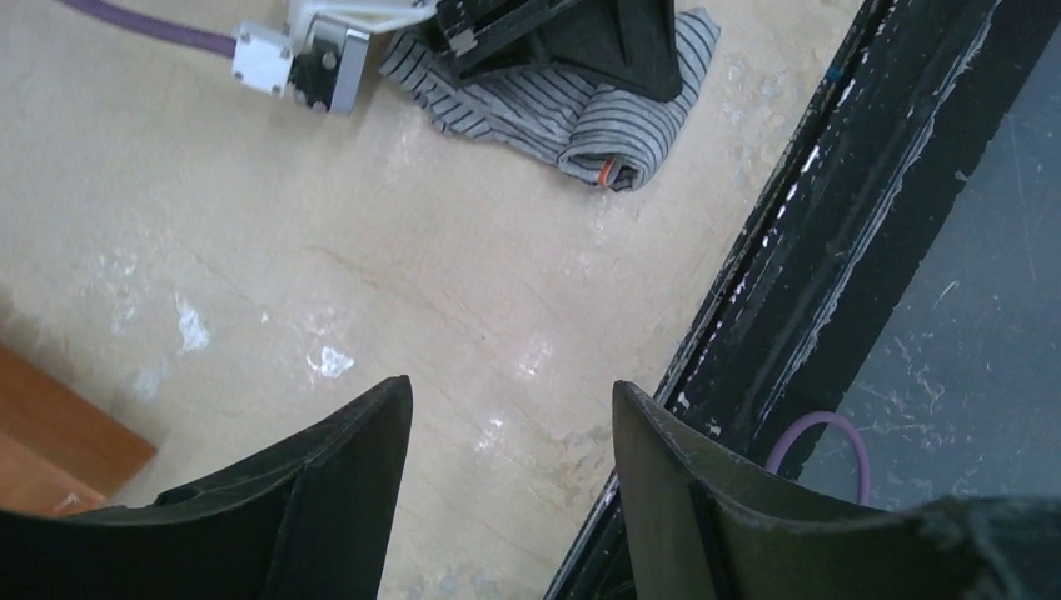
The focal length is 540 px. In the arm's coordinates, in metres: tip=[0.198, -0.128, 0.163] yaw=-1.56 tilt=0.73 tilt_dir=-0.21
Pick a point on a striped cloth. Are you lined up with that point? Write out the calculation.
Striped cloth: pixel (579, 124)
Spot straight below the gripper: (468, 309)
Gap right in the image ≈ 0.056 m
Gap up in the image ≈ 0.097 m
Image right, in the arm's axes = (cos(yaw), sin(yaw)) = (cos(-1.56), sin(-1.56)) = (0.011, -1.000)
Image up, in the arm's axes = (-sin(yaw), cos(yaw)) = (1.000, 0.011)
Move = gap right × image right + gap up × image up = 0.056 × (0.011, -1.000) + 0.097 × (1.000, 0.011) = (0.098, -0.055) m
New position = tip + move = (0.198, -0.128) + (0.098, -0.055) = (0.296, -0.183) m
Length of the move = √(0.098² + (-0.055)²) = 0.112 m
Lined up (within 0.02 m)? 0.112 ≥ 0.02, so no
